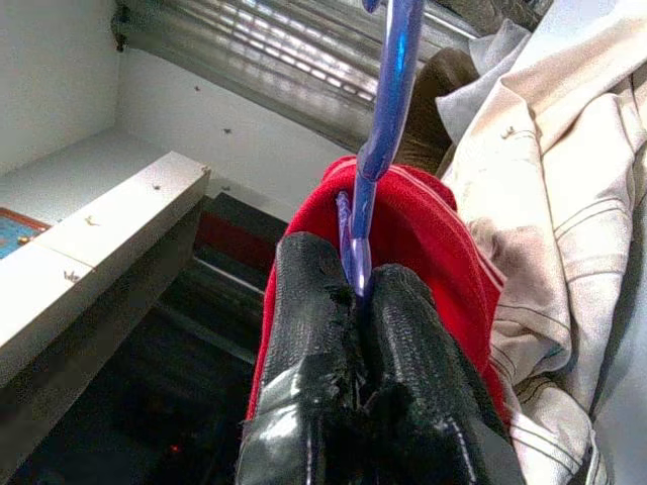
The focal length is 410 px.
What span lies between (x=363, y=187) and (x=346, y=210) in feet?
0.079

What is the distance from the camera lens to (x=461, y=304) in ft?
0.470

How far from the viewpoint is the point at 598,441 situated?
7.49 inches

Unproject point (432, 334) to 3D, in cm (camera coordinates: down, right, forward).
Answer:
(1.5, 1.7, 6.5)

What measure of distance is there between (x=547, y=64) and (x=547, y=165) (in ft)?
0.318

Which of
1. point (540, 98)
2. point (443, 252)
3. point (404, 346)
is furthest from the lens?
point (540, 98)

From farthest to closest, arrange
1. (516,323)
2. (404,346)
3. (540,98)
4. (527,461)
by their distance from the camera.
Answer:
(540,98) → (516,323) → (527,461) → (404,346)

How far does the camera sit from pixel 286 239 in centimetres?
9.1

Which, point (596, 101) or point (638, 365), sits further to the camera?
point (596, 101)

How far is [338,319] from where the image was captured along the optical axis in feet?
0.215

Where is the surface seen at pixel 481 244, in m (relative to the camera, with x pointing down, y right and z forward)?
(0.003, 0.109, 0.280)

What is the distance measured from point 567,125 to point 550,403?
7.38 inches

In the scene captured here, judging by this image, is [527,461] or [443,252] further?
[527,461]

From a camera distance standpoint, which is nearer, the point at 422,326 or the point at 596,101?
the point at 422,326

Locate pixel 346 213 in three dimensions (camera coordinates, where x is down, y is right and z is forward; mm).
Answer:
(-7, 6, 106)

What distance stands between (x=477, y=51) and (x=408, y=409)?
1.373 meters

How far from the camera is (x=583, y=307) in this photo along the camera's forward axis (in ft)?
0.666

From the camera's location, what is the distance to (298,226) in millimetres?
129

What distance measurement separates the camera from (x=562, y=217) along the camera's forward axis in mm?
230

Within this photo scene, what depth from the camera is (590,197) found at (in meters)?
0.221

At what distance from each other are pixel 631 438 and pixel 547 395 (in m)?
0.037

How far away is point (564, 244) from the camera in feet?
0.725

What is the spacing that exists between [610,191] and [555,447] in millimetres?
132
